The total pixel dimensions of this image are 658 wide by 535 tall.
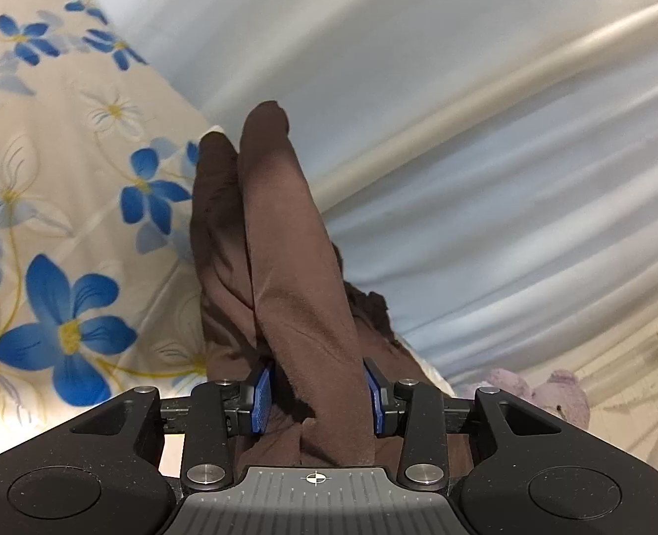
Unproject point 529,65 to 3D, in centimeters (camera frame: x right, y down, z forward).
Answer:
(31.8, -32.2, 45.9)

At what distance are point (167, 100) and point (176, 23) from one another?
16.3 centimetres

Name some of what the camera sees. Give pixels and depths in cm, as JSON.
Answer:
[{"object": "floral bed", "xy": [17, 197], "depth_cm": 18.1}]

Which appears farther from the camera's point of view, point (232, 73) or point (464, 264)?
point (464, 264)

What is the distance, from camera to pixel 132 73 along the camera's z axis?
0.370m

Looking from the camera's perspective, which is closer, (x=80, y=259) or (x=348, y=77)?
(x=80, y=259)

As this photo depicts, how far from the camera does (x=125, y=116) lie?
12.63 inches

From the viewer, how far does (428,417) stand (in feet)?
0.271

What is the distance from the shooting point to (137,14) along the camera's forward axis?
0.410m

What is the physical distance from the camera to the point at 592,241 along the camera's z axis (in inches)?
26.80

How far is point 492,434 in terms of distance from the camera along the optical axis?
71 millimetres

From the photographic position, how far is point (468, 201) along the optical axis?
25.66 inches

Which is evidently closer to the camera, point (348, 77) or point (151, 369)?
point (151, 369)

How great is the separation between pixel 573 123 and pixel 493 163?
183 millimetres

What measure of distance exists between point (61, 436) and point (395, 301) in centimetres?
77.8

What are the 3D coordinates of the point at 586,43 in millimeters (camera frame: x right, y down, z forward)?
(414, -361, 400)

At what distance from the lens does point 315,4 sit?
0.435m

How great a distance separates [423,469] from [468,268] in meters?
0.739
